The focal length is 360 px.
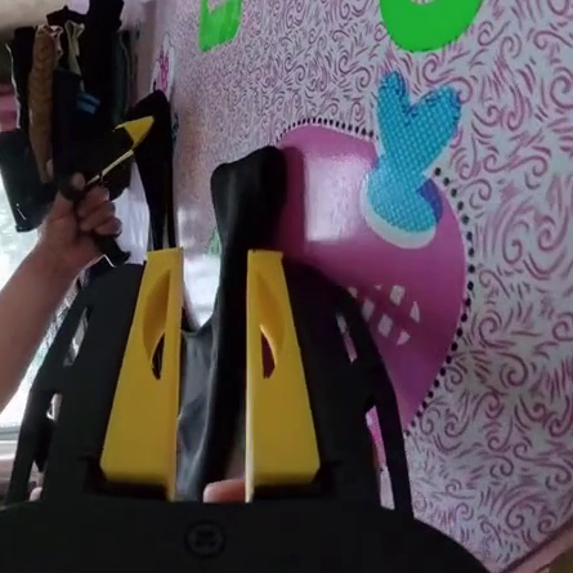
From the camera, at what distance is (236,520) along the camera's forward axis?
5.0 centimetres

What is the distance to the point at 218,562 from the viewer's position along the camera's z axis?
44 mm

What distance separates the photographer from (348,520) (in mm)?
52

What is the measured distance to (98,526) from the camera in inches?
1.71

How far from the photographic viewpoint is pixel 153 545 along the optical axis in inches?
1.72

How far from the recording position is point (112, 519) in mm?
45
